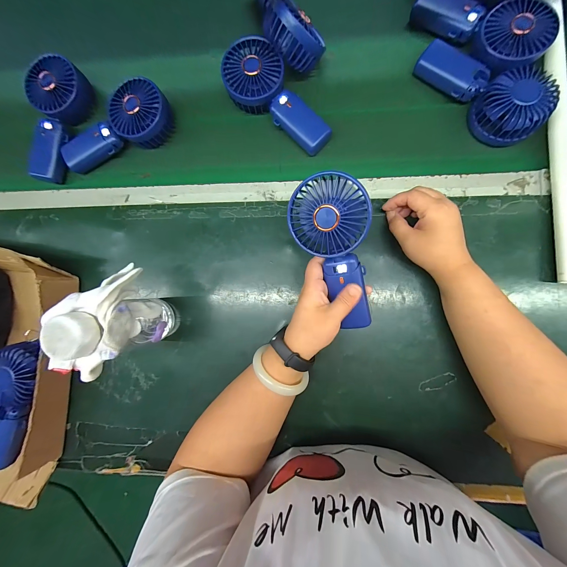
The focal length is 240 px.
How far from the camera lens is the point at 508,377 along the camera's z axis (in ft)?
0.84

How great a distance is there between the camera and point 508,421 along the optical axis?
26.3cm

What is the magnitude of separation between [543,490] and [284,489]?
0.760 feet

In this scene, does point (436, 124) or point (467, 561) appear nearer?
point (467, 561)

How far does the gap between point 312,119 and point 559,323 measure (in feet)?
1.43

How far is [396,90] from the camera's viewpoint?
377 mm

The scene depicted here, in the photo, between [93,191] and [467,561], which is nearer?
[467,561]

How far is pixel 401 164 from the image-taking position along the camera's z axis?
44.7cm

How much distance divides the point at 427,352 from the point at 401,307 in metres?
0.07

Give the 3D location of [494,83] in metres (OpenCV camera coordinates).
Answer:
(0.274, -0.260, 0.310)

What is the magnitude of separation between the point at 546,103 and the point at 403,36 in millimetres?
214

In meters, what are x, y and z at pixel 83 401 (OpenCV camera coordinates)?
(-0.308, 0.181, 0.367)

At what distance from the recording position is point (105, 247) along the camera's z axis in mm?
373

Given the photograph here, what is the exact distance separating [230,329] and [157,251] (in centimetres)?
16.3

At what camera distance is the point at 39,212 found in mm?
373

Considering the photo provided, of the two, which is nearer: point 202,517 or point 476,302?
point 202,517

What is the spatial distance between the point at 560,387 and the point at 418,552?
8.06 inches

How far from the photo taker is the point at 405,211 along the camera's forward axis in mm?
324

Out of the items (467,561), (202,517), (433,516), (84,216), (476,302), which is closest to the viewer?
(467,561)

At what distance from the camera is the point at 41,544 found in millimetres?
1131

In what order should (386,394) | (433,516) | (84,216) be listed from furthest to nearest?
(84,216) > (386,394) > (433,516)

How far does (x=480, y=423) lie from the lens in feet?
1.06

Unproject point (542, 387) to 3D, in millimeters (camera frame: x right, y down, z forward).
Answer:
(258, 103, 237)
